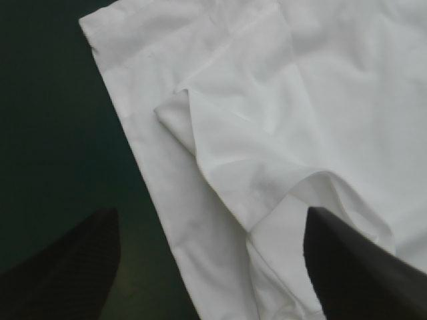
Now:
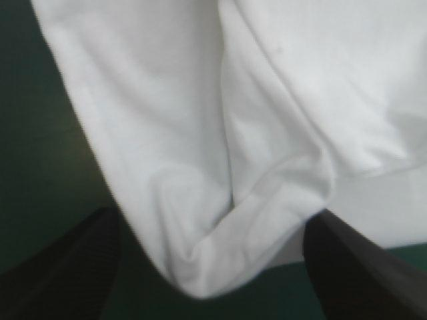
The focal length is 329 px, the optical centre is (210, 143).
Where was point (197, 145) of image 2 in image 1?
[241, 302]
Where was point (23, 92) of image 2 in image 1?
[160, 279]
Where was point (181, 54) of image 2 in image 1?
[230, 258]
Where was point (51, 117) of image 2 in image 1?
[172, 291]
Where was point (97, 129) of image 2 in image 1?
[193, 296]
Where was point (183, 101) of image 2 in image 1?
[232, 279]
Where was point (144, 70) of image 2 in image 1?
[214, 266]
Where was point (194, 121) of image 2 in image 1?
[238, 289]
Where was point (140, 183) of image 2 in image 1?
out of view
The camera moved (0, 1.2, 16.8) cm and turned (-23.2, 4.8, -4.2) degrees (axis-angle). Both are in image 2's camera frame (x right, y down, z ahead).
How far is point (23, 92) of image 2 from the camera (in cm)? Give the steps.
Same point in image 1: (160, 279)
Lens distortion: small
With the camera's turn undone = (160, 279) rotated by (23.2, -4.8, 4.2) degrees = (131, 135)
Disparity in x = 131 − 23 = 108 px
Pixels from centre = 131 − 210 = -79 px
Depth = (focal length × move right − pixels from centre × move ahead) / disparity = (329 × 0 − (-79) × 16.8) / 108 = (0 − (-1327.2)) / 108 = 1327.2 / 108 = 12.3 cm
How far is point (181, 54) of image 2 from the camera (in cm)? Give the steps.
Same point in image 1: (230, 258)
Lens distortion: small
With the camera's turn undone = (230, 258) rotated by (23.2, -4.8, 4.2) degrees = (198, 120)
Disparity in y = 120 − 54 = 66 px
Pixels from centre = 120 − 143 = -23 px
Depth = (focal length × move down − pixels from centre × move ahead) / disparity = (329 × 1.2 − (-23) × 16.8) / 66 = (394.8 − (-386.4)) / 66 = 781.2 / 66 = 11.8 cm
